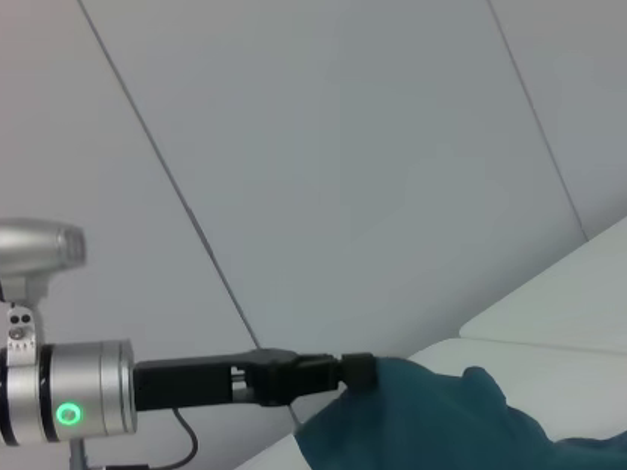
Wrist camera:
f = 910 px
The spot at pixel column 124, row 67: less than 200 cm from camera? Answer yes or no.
yes
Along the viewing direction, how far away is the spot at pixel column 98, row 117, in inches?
The camera is 32.5 in from the spot at pixel column 98, row 117.
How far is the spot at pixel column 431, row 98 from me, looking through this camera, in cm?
That's 95.4 cm.
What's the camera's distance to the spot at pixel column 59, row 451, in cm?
The spot at pixel column 59, row 451 sits about 81.8 cm away.
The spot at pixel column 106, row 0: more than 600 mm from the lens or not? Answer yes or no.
yes
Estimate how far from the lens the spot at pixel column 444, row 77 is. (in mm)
Close to 960 mm.
